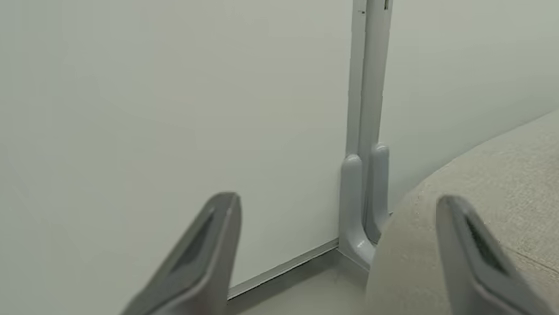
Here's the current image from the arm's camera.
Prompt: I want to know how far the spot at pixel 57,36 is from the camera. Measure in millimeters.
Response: 482 mm.

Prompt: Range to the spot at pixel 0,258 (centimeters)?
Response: 52.0 cm.

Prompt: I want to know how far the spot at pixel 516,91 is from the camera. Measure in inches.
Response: 40.4 in.

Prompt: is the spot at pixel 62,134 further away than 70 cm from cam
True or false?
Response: False.

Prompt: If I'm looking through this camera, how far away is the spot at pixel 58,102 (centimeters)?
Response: 50.3 cm.

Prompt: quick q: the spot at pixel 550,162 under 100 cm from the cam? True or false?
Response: True.

